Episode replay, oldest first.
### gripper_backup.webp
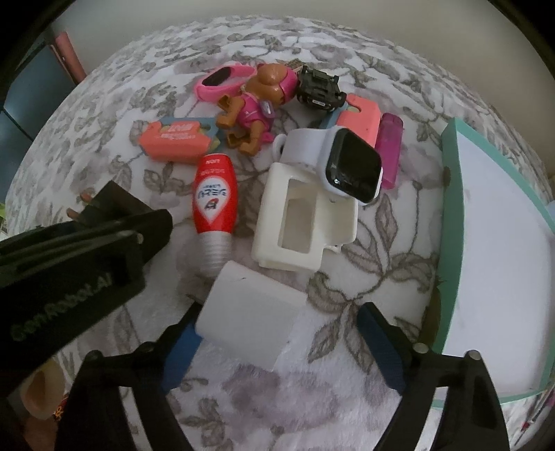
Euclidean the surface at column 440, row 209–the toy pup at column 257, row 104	158 mm.
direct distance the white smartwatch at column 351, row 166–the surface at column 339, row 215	25 mm.
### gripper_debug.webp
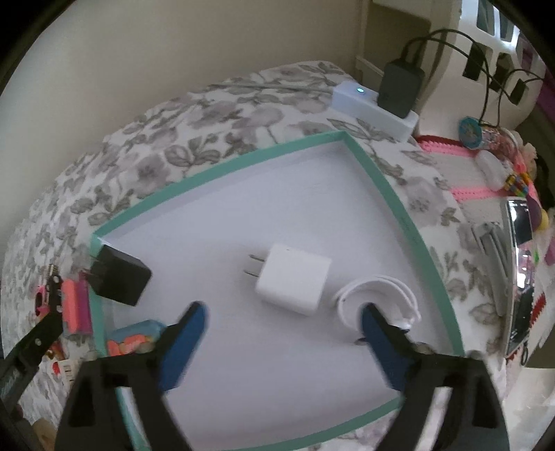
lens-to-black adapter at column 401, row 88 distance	159 mm.
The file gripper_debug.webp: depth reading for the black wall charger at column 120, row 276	138 mm.
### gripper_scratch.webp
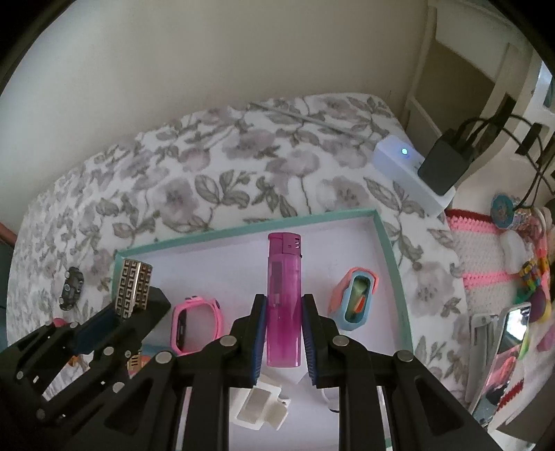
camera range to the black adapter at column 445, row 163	156 mm.
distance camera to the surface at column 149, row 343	182 mm.
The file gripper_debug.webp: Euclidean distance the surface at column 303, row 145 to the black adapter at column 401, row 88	136 mm.
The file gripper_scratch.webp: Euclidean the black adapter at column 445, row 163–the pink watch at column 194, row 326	302 mm.
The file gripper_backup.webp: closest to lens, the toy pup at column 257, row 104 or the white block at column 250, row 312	The white block.
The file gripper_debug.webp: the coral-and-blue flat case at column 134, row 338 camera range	133 mm.
